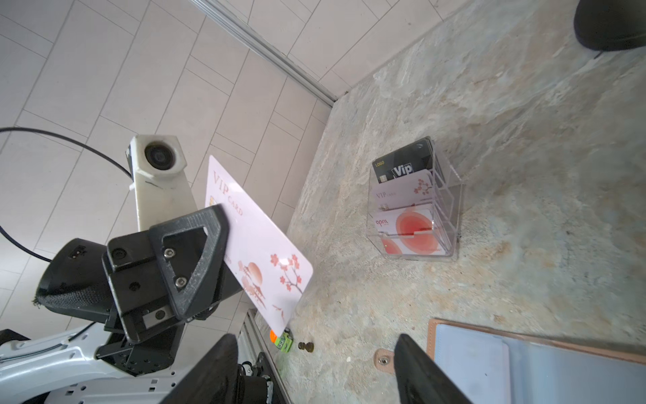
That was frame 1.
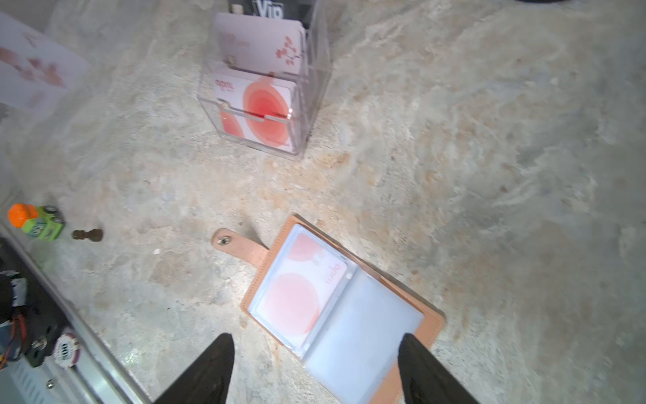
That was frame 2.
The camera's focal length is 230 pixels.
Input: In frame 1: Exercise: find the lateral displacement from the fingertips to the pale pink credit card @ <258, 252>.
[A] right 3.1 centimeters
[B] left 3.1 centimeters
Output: [B]
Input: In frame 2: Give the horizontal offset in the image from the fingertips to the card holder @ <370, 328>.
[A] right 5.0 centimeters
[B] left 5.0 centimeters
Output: [A]
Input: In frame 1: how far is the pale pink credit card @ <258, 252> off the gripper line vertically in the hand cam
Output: Up 1.4 centimeters.
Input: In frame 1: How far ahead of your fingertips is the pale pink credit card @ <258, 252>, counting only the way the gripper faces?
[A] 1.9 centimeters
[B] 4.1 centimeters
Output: [B]
